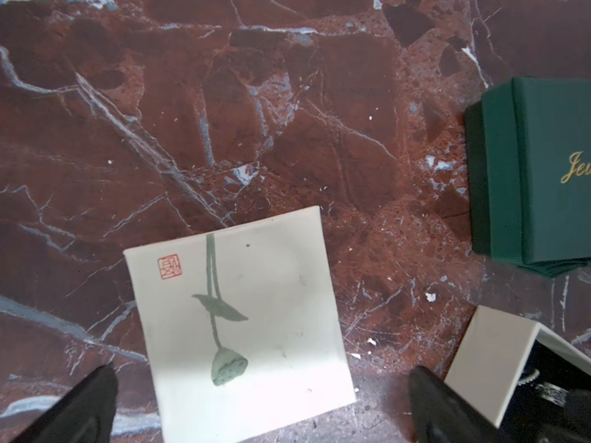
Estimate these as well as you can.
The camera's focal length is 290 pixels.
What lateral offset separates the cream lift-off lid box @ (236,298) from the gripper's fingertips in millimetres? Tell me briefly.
12 mm left, more or less.
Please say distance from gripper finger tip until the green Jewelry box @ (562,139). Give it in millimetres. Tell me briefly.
About 173 mm.
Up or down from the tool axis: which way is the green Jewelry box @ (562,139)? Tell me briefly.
Go up.
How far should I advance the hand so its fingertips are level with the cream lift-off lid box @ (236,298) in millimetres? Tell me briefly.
37 mm in the pointing direction.
